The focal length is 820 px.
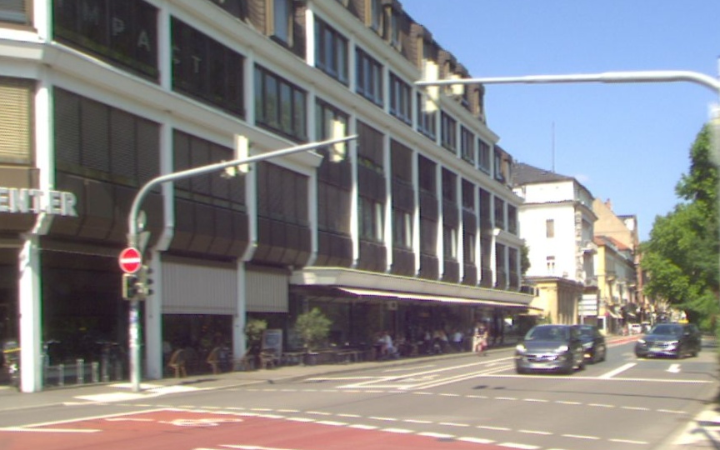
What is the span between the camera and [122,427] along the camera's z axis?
1238 centimetres

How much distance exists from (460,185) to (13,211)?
115 feet

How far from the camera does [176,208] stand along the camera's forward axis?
82.1ft

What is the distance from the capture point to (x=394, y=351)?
128ft

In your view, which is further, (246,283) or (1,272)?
(246,283)

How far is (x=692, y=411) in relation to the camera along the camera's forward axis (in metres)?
14.6

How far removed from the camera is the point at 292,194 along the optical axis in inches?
1265

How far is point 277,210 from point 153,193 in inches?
285

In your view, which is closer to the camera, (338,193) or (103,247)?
(103,247)

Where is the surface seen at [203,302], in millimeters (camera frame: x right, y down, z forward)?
(-5086, 2437, 26987)

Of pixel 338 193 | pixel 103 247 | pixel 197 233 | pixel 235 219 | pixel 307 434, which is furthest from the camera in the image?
pixel 338 193

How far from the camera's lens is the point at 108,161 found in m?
22.8

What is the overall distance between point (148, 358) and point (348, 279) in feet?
35.9

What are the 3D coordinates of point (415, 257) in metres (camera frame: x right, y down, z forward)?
(2.99, 1.71, 43.87)

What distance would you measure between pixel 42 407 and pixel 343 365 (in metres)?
15.8

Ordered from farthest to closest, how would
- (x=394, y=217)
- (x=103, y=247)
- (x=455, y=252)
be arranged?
(x=455, y=252)
(x=394, y=217)
(x=103, y=247)

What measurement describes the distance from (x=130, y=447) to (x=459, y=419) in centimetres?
533

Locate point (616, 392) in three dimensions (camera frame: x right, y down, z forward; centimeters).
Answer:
(588, 366, 1815)

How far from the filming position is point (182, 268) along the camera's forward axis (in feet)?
85.7

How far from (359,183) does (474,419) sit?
24981 mm

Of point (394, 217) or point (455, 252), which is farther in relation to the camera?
point (455, 252)

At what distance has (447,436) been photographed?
11.3 metres

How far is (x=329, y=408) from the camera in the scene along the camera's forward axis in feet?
48.9
